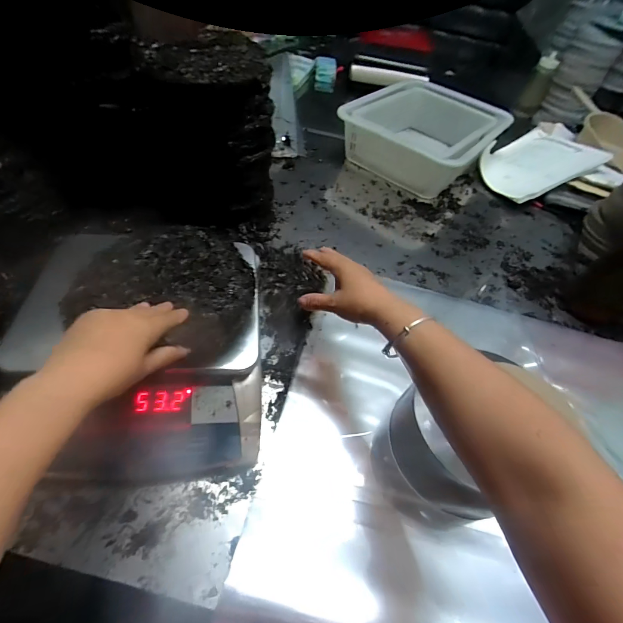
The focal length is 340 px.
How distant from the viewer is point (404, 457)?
0.462 metres

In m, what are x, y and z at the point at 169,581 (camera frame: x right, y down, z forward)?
(-0.151, 0.287, 0.360)

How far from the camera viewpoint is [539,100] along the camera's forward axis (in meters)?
1.213

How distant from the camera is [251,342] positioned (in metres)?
0.437

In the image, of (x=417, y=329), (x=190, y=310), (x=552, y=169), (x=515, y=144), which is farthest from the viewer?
(x=515, y=144)

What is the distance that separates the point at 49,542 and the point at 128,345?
265mm

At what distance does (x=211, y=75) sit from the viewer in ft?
1.636

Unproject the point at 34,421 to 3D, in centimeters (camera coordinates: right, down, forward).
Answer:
(-19.5, 7.7, 23.8)

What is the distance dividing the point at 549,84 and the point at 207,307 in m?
1.494

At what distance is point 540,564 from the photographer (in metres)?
0.216

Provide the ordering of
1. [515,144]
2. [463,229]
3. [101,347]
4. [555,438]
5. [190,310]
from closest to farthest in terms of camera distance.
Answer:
[555,438], [101,347], [190,310], [463,229], [515,144]

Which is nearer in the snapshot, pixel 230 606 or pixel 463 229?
pixel 230 606

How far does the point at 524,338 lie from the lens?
58.8cm

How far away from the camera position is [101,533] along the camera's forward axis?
379mm

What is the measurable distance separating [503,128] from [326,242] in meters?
0.615

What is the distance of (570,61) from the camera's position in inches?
45.30

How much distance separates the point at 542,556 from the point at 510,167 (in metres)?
1.032

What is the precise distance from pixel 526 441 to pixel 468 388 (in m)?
0.053

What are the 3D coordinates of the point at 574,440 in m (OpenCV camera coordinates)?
(0.180, 0.088, 0.232)

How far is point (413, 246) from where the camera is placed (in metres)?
0.745

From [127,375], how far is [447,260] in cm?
65.4

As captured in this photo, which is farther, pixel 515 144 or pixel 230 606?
pixel 515 144

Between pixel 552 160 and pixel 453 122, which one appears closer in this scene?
pixel 552 160
